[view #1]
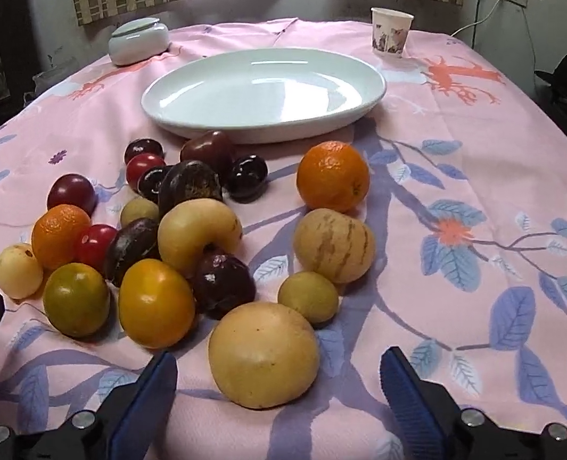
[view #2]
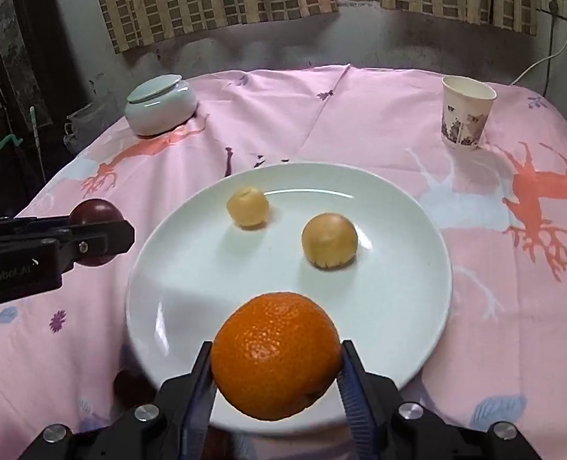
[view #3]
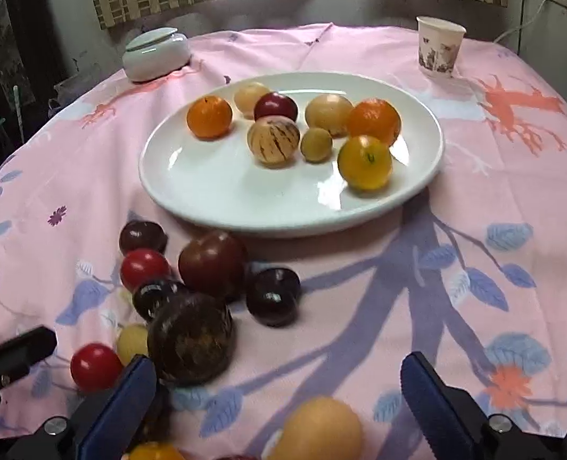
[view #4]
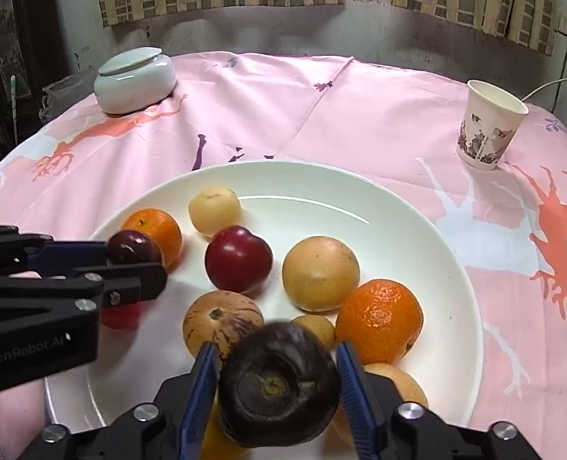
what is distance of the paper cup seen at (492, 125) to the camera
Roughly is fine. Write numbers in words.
eleven inches
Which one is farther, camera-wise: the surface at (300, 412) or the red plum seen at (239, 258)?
the red plum seen at (239, 258)
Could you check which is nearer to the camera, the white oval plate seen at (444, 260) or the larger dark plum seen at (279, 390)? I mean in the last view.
the larger dark plum
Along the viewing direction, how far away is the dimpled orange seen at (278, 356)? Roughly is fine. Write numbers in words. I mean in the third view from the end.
four inches
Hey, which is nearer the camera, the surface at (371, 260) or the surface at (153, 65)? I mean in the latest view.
the surface at (371, 260)
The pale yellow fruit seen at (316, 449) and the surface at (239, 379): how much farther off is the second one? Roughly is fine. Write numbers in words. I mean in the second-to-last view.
two inches
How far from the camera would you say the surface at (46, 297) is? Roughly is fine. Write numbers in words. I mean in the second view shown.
twelve inches
